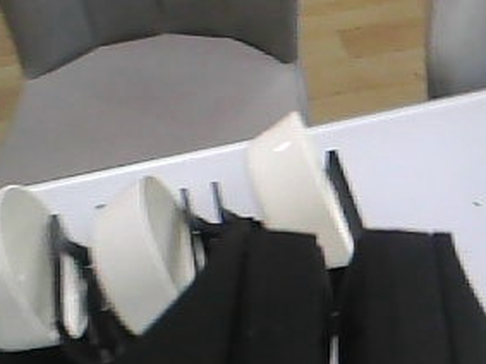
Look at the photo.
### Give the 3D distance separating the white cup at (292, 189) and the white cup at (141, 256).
Estimated: 10.6 centimetres.

